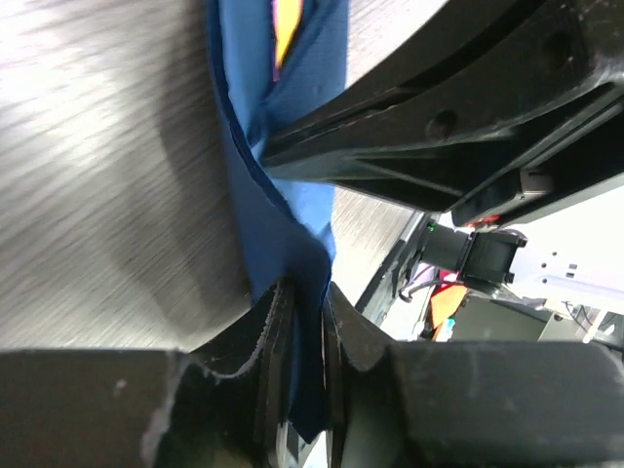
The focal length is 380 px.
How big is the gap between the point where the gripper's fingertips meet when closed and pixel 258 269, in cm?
2.4

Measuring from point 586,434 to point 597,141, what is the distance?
10.2 cm

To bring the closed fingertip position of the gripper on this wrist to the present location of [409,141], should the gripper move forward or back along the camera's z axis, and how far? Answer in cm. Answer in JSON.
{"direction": "back", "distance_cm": 3.3}

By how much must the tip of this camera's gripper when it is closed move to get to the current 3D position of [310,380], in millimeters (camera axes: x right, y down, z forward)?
(3, 29, -24)

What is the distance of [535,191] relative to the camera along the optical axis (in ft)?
0.392

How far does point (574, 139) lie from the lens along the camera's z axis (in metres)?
0.098

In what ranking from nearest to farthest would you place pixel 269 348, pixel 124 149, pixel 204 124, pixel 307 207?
pixel 269 348 < pixel 124 149 < pixel 204 124 < pixel 307 207

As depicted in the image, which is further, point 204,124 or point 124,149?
point 204,124

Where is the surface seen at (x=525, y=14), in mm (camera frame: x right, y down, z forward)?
(55, -57, 98)

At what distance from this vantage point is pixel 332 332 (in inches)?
3.46

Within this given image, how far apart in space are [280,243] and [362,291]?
10.89 inches

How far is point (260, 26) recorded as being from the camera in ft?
0.442

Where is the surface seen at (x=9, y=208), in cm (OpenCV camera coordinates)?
(-7.0, -0.6, 8.7)

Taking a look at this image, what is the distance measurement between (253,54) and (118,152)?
61 millimetres

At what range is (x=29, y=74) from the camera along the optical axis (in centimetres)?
8.2

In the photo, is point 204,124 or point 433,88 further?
point 204,124

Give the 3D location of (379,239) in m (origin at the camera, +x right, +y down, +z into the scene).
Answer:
(0.068, 0.003, 0.388)

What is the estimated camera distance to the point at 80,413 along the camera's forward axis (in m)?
0.030

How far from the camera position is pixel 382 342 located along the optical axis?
0.082 m

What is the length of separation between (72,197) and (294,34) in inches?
4.09

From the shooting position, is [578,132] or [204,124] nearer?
[578,132]

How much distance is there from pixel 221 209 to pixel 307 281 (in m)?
0.050

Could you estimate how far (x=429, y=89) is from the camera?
112mm

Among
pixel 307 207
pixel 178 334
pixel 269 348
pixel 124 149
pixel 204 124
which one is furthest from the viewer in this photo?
pixel 307 207

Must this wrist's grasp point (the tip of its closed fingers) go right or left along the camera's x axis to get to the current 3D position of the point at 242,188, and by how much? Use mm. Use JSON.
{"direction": "left", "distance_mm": 23}

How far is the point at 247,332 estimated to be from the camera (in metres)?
0.088

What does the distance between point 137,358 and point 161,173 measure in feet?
0.327
